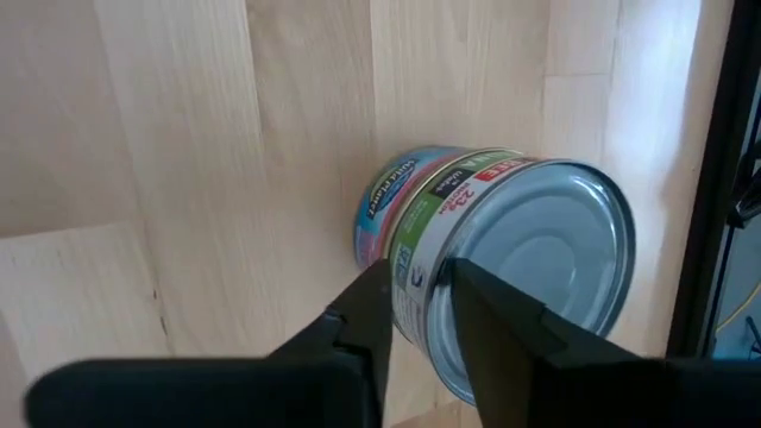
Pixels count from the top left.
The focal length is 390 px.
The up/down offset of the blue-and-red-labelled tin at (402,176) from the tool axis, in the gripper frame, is 1.6 cm up.
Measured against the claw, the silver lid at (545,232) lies right.
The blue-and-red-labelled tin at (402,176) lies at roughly 15.0 cm from the camera.
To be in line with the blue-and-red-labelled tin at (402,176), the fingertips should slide 0.2 cm to the left.
